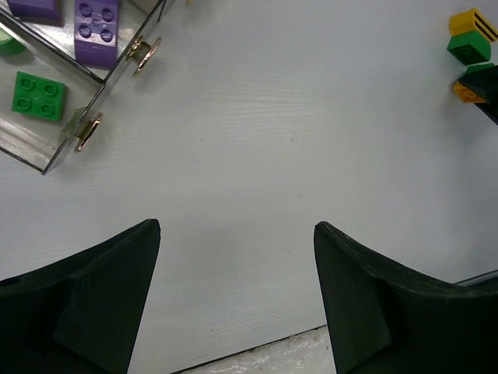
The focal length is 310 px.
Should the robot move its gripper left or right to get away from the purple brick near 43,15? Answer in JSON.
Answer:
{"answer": "right"}
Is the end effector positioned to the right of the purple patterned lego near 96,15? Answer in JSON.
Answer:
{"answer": true}
